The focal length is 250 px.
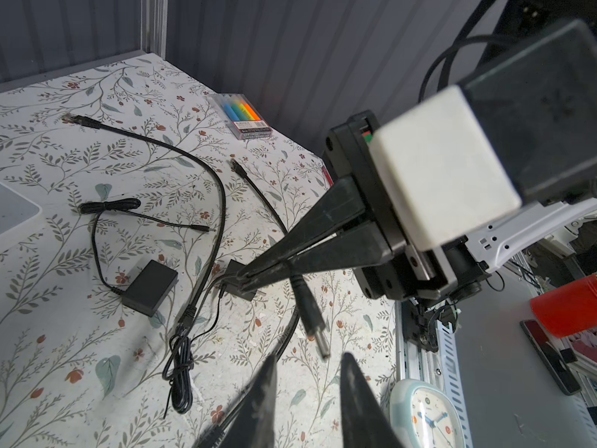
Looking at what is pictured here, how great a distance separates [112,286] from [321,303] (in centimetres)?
27.7

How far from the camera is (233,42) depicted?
0.602m

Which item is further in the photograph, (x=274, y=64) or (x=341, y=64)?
(x=274, y=64)

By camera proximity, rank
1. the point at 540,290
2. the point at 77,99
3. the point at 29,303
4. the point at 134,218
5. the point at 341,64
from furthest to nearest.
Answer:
the point at 540,290, the point at 341,64, the point at 77,99, the point at 134,218, the point at 29,303

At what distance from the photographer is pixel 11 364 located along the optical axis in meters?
0.232

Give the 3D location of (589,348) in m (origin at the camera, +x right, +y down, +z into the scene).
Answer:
(1.189, 0.474, 0.978)

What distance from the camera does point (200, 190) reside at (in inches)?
17.12

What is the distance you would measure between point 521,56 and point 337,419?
37.1cm

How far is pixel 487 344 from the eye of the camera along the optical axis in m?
0.513

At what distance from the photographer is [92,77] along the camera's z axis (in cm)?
48.1

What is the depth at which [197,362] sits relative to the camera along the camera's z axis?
0.948ft

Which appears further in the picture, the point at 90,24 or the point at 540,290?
the point at 540,290

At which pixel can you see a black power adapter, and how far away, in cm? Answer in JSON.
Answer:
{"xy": [150, 286], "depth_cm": 29.0}

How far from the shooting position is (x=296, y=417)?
0.297 metres

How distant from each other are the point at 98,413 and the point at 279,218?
12.78 inches

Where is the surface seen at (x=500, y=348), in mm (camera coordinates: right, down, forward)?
(434, 250, 522)

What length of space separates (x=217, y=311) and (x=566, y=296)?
2.812 feet

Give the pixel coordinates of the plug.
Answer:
[308,306]

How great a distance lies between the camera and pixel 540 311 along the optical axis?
664 mm
